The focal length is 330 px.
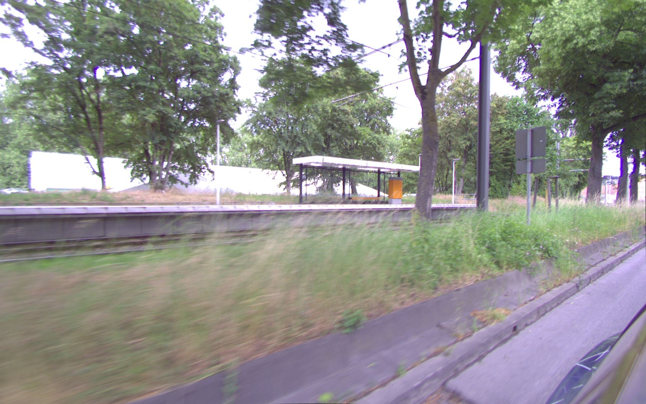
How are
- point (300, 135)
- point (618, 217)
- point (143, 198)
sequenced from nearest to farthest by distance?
1. point (618, 217)
2. point (143, 198)
3. point (300, 135)

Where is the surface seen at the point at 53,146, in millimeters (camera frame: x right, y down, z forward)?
(-13186, -2484, 16621)

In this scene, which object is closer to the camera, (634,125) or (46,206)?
(46,206)

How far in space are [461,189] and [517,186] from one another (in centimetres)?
1245

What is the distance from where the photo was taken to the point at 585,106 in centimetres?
1686

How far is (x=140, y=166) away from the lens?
74.7 ft

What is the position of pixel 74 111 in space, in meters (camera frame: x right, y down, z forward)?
(-11.74, -4.00, 16.08)

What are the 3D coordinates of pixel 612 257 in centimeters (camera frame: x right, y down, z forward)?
(692, 133, 786)

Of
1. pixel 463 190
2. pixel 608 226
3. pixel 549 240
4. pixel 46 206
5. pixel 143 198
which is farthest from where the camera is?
pixel 463 190

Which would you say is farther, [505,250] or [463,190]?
[463,190]

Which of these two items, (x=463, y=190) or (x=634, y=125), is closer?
(x=634, y=125)

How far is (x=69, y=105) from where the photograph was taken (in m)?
15.7

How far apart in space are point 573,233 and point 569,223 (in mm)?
804

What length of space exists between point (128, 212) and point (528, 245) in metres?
12.3

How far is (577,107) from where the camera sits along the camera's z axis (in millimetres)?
16623

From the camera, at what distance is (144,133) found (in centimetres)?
1659

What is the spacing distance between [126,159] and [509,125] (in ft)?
129

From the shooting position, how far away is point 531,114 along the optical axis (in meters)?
39.5

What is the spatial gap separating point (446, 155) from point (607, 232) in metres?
29.4

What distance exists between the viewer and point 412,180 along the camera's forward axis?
3394cm

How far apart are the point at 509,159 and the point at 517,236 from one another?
3954cm

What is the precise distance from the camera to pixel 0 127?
52542 millimetres

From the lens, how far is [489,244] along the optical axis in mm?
5782
